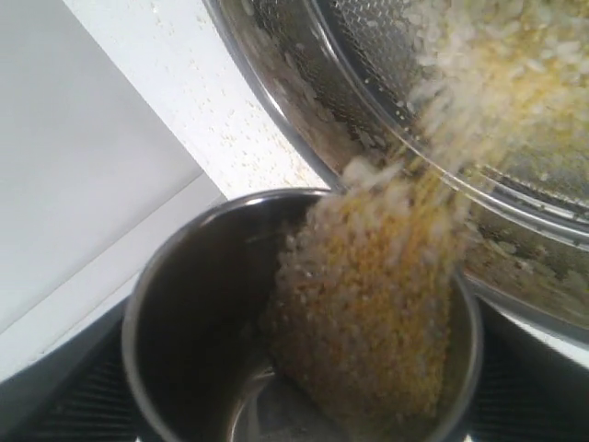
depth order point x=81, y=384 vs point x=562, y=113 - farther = point x=562, y=113
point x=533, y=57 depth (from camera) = 132 millimeters
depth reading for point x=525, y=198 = 164 millimeters
